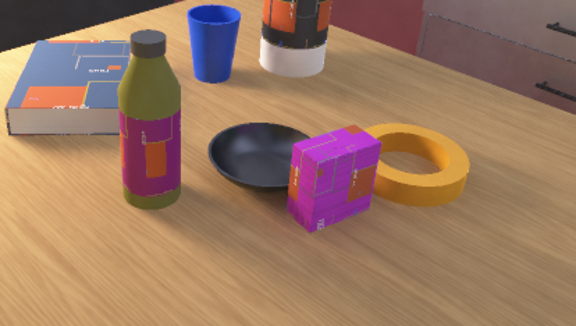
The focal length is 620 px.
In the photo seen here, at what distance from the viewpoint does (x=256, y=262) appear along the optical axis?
0.526 m

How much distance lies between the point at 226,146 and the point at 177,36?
0.325 m

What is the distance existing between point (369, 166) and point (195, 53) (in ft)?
1.007

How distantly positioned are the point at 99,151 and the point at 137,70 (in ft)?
0.548

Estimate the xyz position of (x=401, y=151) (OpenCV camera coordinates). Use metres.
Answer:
(0.121, -0.014, 0.689)

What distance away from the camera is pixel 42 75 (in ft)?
2.260

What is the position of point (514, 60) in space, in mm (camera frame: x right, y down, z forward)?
(577, -265, 1642)

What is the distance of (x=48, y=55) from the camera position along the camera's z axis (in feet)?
2.410

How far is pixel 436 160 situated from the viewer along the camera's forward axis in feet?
2.205

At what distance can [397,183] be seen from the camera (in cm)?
60.1

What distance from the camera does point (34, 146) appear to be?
0.630m

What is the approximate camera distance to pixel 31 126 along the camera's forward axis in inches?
25.31

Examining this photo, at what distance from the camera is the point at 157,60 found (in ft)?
1.645

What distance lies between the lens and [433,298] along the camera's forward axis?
515 mm

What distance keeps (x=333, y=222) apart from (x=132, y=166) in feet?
0.613

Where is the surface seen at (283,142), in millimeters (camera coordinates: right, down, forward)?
(-6, -21, 656)
